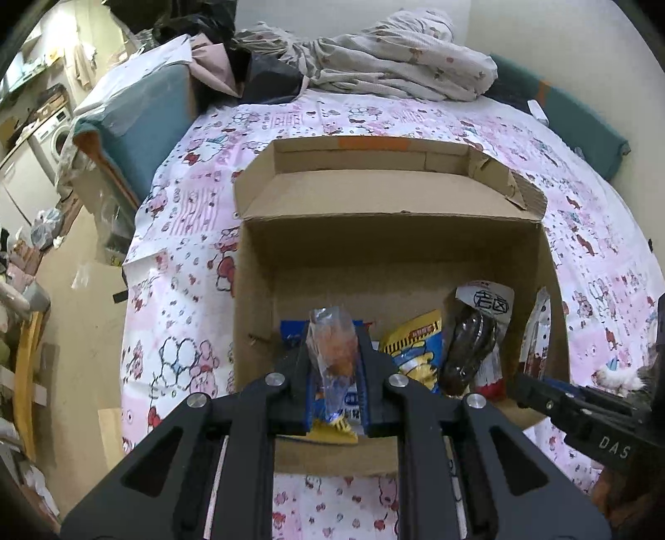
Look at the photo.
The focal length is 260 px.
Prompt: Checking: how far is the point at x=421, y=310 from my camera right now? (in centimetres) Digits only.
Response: 26.1

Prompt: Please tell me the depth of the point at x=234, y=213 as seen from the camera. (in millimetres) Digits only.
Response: 374

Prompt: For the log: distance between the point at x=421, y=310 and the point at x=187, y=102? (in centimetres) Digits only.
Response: 77.9

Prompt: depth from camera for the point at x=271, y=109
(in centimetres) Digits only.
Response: 62.0

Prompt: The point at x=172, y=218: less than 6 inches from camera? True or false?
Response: false

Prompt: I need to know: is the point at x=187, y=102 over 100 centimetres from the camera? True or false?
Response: false

